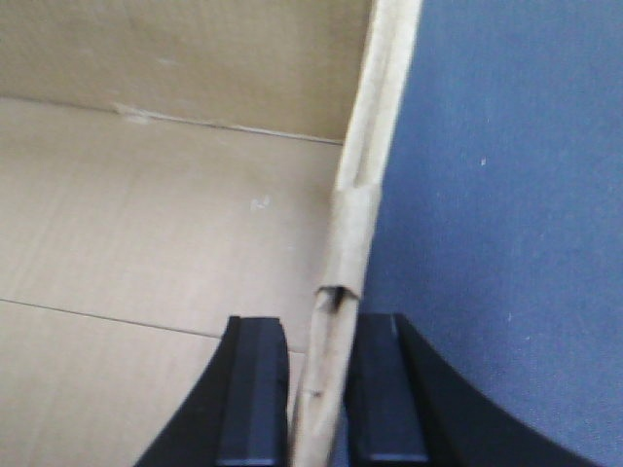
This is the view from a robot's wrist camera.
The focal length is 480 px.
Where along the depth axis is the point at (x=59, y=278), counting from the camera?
Around 0.303 meters.
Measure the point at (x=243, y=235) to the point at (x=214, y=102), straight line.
It's about 0.086 meters.
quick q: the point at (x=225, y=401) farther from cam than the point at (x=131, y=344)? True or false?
false
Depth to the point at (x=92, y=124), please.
0.344 meters, roughly.
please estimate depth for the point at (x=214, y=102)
Looks like 0.303 meters.
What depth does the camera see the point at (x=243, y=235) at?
0.306 meters or so.
